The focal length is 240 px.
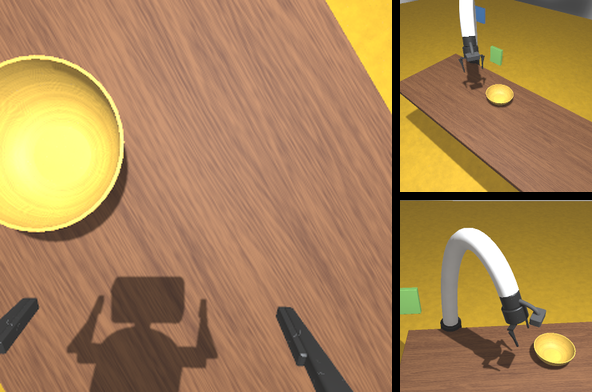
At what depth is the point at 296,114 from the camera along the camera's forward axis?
27.4cm

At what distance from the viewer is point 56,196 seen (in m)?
0.25

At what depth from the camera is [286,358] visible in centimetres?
26.1

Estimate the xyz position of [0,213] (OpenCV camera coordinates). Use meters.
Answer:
(-0.180, 0.017, 0.207)

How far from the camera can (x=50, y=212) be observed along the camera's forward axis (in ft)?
0.76

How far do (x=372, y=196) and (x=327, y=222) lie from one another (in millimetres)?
55

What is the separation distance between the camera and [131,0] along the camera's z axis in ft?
0.88

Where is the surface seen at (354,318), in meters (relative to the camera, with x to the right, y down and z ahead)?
(0.167, 0.133, 0.267)

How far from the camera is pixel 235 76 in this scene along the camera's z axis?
271mm

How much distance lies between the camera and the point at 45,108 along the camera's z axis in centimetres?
24.6

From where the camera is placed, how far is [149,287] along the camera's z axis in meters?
0.26

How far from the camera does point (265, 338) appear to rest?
260 millimetres

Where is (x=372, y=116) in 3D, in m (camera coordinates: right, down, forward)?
(0.185, -0.083, 0.279)
